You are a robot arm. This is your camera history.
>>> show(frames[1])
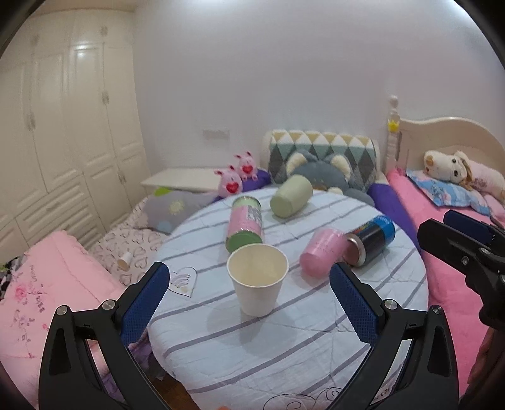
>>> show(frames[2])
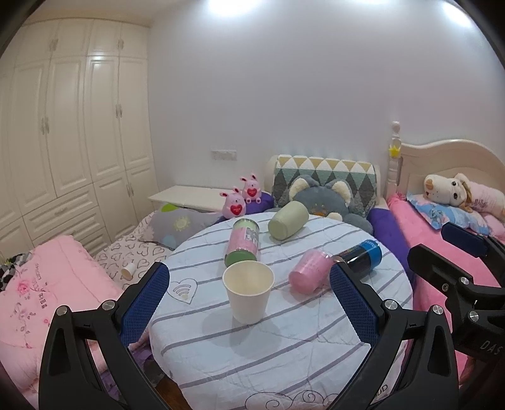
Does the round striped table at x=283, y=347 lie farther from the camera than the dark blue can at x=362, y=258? no
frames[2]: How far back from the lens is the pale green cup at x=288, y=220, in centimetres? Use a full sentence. The pale green cup at x=288, y=220 lies at roughly 48.3 centimeters from the camera.
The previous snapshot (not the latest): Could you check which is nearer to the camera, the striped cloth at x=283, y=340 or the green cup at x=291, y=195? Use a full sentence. Comparing how far the striped cloth at x=283, y=340 and the green cup at x=291, y=195 are from the camera, the nearer is the striped cloth.
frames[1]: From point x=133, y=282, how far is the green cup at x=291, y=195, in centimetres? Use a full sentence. In the real scene, point x=133, y=282 and the green cup at x=291, y=195 are separated by 87.3 centimeters, point to point.
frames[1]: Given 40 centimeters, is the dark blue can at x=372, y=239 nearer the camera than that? yes
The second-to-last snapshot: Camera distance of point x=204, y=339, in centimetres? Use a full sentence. Seen from the camera, point x=204, y=339 lies at a depth of 21.0 centimeters.
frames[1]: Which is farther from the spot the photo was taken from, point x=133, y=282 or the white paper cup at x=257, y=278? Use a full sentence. Given point x=133, y=282 and the white paper cup at x=257, y=278, the farther one from the lens is point x=133, y=282.
